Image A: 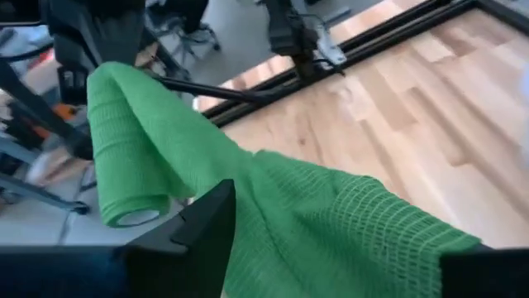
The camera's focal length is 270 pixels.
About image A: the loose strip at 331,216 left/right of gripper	right
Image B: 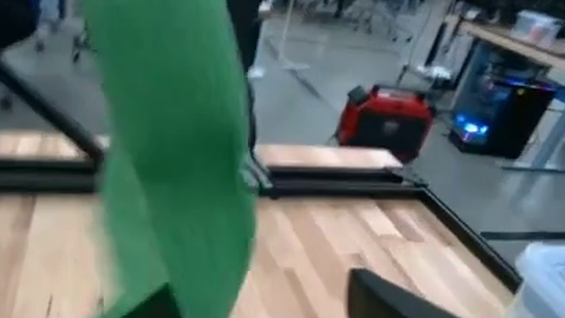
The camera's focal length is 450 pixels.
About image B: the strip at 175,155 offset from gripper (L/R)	2 centimetres left
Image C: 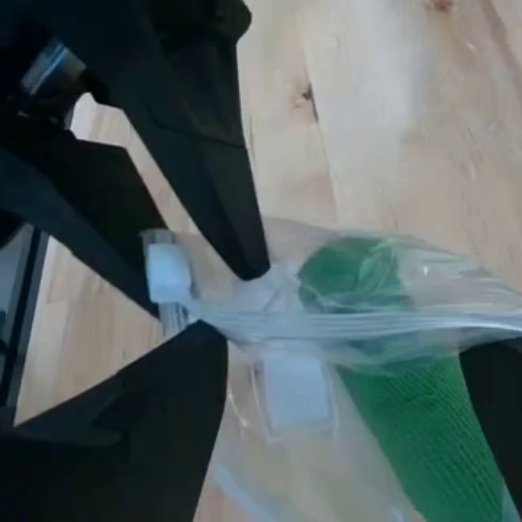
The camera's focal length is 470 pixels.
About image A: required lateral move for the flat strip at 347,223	right
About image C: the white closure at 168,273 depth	11 centimetres
